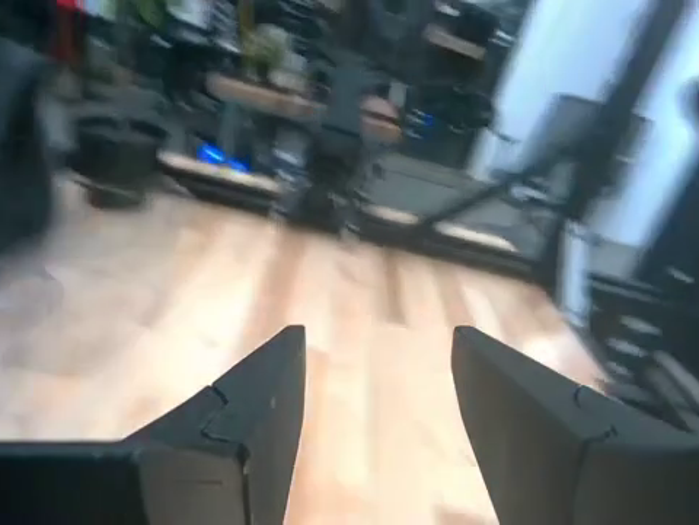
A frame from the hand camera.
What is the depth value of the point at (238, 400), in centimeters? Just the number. 6.8
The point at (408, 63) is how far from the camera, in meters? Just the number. 0.393
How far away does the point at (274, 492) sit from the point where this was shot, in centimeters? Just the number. 7.5
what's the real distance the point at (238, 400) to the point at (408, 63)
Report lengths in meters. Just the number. 0.380
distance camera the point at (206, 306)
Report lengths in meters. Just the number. 0.456
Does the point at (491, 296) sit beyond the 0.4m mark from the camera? yes
